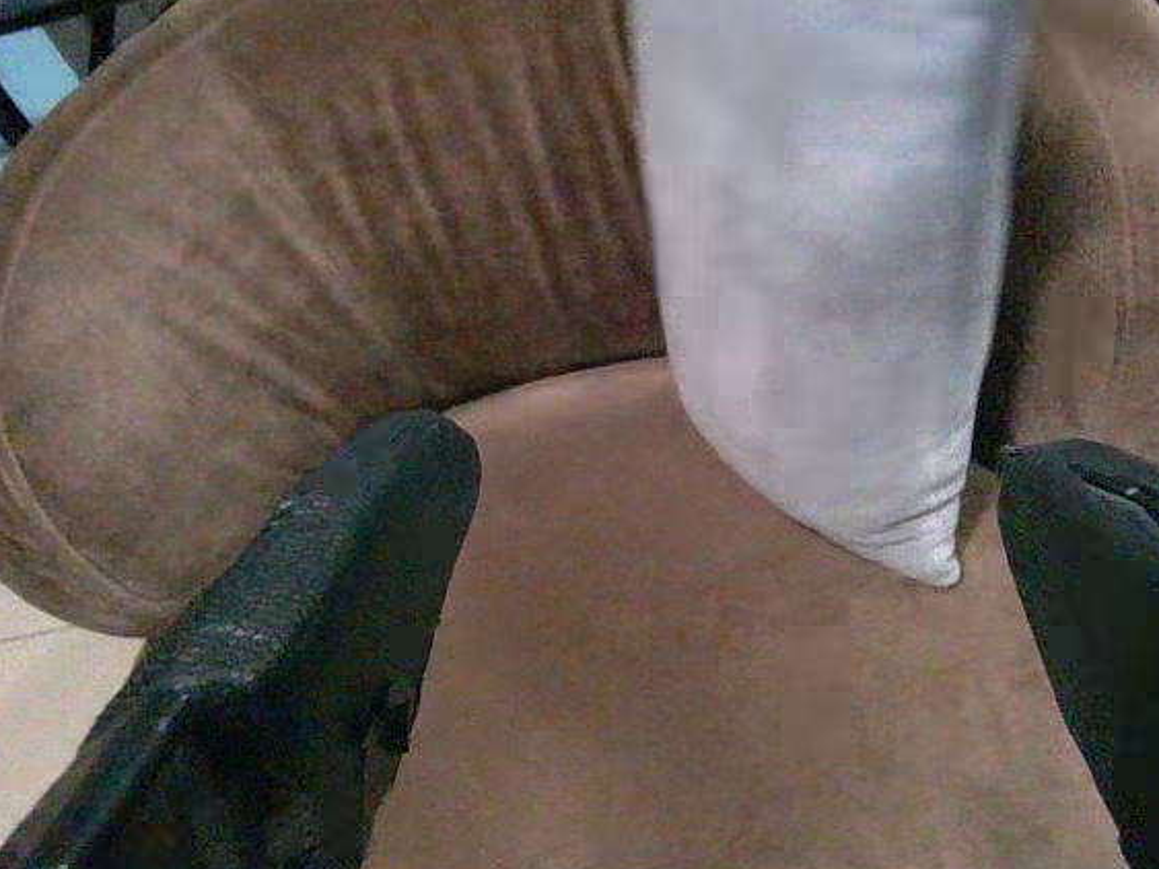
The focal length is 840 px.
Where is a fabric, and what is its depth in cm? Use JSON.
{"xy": [832, 50], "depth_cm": 36.1}
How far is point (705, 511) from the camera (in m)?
0.58
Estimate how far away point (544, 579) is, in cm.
56.3
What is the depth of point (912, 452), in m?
0.48
